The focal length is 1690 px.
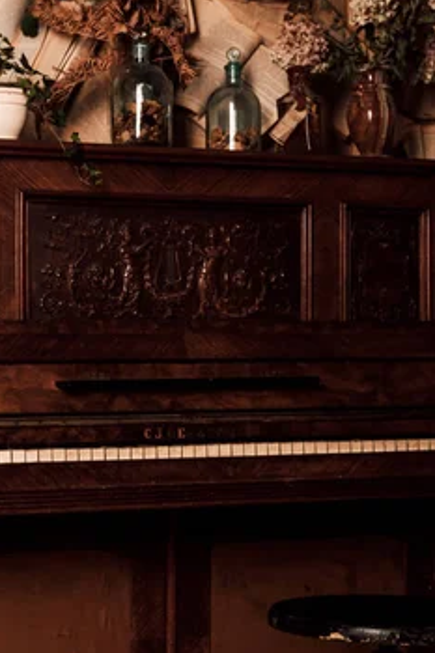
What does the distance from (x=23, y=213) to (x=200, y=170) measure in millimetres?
477

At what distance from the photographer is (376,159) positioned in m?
4.39

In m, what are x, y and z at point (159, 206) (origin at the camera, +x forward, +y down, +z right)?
(4.22, -0.30, -0.14)

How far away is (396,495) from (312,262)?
0.76m

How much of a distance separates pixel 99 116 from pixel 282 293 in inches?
28.2

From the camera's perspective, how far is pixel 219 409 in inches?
157

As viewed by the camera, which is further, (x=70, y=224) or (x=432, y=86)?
(x=432, y=86)

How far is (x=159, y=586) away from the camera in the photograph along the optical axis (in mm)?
4130

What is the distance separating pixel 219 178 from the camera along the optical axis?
4276mm

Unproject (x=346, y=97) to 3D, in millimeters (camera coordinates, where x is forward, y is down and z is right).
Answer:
(4882, -656, 369)

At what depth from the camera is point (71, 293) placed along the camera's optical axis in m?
4.13

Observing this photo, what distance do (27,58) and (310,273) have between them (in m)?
0.95

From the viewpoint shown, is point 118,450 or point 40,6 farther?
point 40,6

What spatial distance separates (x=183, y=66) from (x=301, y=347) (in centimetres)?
87

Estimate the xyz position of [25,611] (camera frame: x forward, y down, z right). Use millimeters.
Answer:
(3991, 679, -458)

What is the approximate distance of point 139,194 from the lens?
4167mm

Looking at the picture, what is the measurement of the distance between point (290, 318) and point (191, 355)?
0.40 meters

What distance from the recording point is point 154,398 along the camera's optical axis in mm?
3955

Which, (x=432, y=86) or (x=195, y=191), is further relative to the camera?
(x=432, y=86)

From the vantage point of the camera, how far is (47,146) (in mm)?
4043

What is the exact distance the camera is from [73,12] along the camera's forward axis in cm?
445
